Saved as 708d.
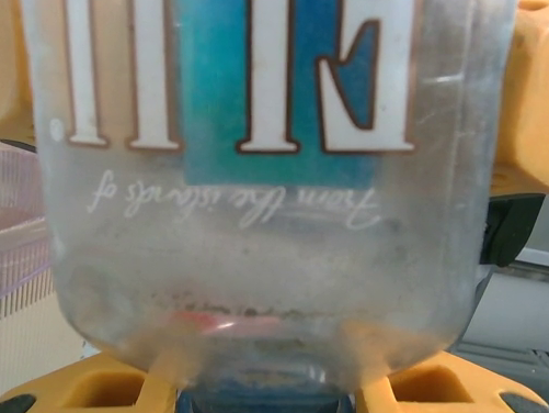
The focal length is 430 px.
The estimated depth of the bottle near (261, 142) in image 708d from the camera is 52 mm.
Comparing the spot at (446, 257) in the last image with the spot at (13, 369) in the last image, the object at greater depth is the spot at (13, 369) in the last image.
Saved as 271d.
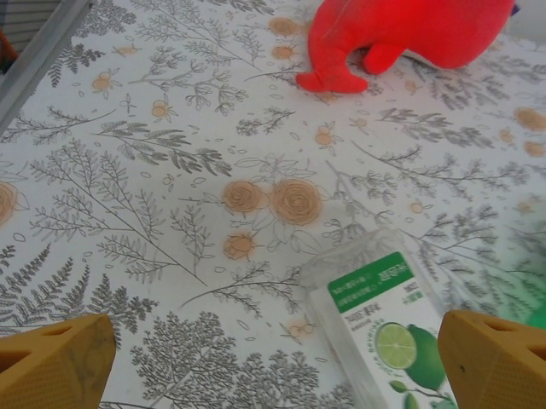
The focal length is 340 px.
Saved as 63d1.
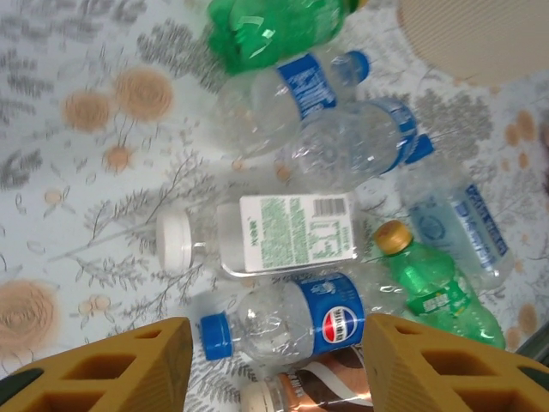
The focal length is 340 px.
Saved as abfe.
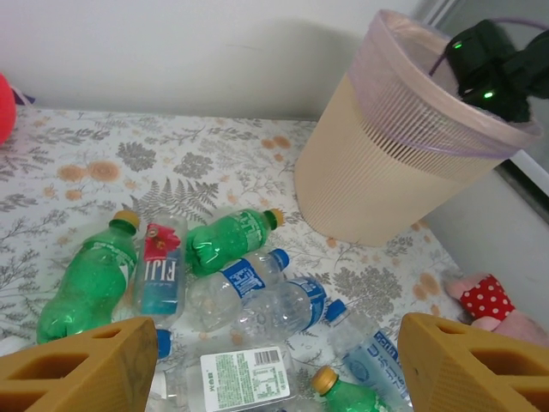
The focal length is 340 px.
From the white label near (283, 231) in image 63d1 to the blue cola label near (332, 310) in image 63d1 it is 65 mm.
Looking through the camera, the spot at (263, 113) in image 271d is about 291 mm away.
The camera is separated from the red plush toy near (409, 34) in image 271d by 298 mm.
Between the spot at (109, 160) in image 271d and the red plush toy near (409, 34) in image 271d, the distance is 278 mm.
